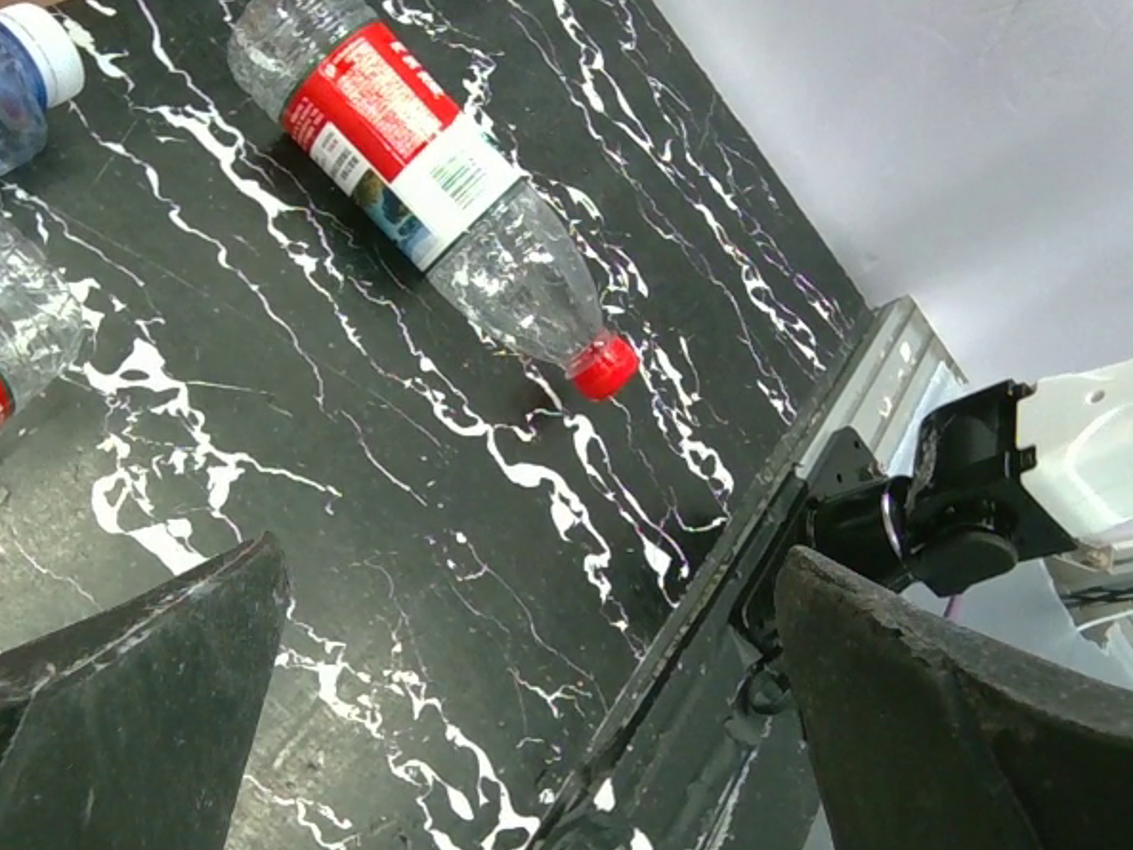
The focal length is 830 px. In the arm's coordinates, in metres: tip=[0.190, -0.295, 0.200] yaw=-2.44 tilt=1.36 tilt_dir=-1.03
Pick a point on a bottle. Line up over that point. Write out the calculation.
Bottle: pixel (323, 67)
Spot straight below the gripper: (210, 693)
Error right in the picture ≈ -0.014 m (as if seen from straight overhead; perspective puts the point's pixel right of the landing spot)
Error up in the picture ≈ 0.239 m
Picture right, in the arm's axes = (cos(yaw), sin(yaw)) = (cos(-2.44), sin(-2.44)) = (-0.764, -0.645)
Picture up, in the arm's axes = (-sin(yaw), cos(yaw)) = (0.645, -0.764)
Move = error right × picture right + error up × picture up = -0.014 × (-0.764, -0.645) + 0.239 × (0.645, -0.764) = (0.165, -0.174) m
Goal = tip + move = (0.190, -0.295) + (0.165, -0.174) = (0.355, -0.469) m
Length of the move = √(0.165² + (-0.174)²) = 0.240 m
Lined up already (within 0.02 m)? 0.240 ≥ 0.02, so no
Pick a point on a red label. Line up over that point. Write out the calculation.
Red label: pixel (369, 92)
Spot straight below the gripper: (210, 693)
Error right in the picture ≈ 0.004 m
Error up in the picture ≈ 0.232 m
Picture right, in the arm's axes = (cos(yaw), sin(yaw)) = (cos(-2.44), sin(-2.44)) = (-0.764, -0.645)
Picture up, in the arm's axes = (-sin(yaw), cos(yaw)) = (0.645, -0.764)
Move = error right × picture right + error up × picture up = 0.004 × (-0.764, -0.645) + 0.232 × (0.645, -0.764) = (0.147, -0.180) m
Goal = tip + move = (0.190, -0.295) + (0.147, -0.180) = (0.337, -0.475) m
Length of the move = √(0.147² + (-0.180)²) = 0.232 m
Lined up already (within 0.02 m)? 0.232 ≥ 0.02, so no
